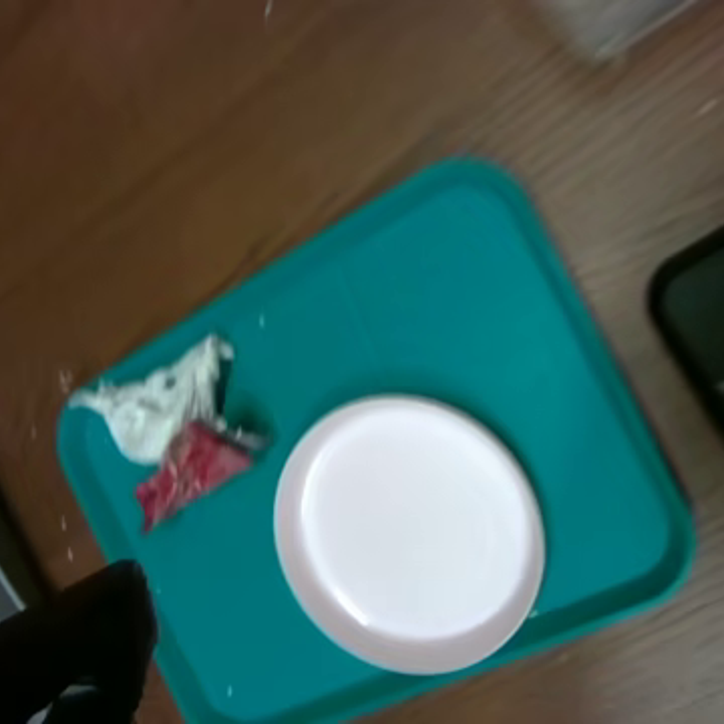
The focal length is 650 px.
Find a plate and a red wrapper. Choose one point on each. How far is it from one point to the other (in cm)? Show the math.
Plate: at (411, 546), depth ≈ 44.8 cm
Red wrapper: at (206, 459), depth ≈ 46.2 cm
Offset in the image plane ≈ 15.7 cm
Depth offset = 46.2 - 44.8 = 1.4 cm
Total distance = √(offset in the image plane² + depth offset²) = √(15.7² + 1.4²) = 15.8 cm
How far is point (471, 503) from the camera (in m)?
0.432
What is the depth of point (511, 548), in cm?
42.8
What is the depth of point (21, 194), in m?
0.519
